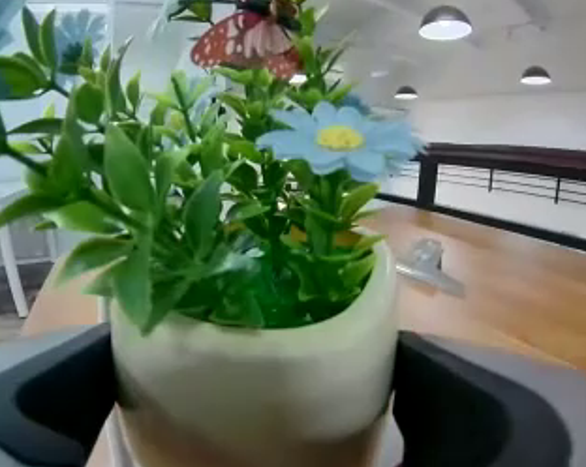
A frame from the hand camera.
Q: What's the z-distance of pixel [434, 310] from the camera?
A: Approx. 38 cm.
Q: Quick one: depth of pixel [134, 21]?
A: Approx. 195 cm.
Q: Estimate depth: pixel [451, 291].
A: Approx. 42 cm.
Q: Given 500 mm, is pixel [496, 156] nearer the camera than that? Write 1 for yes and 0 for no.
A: 0
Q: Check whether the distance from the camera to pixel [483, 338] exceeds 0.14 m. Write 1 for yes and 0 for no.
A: 1
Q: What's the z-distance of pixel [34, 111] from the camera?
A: Approx. 170 cm.
